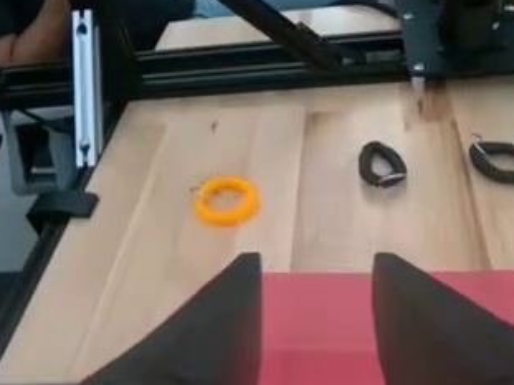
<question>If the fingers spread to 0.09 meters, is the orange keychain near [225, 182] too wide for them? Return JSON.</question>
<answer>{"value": false}</answer>
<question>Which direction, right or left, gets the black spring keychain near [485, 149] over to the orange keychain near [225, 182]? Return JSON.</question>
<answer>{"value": "left"}</answer>
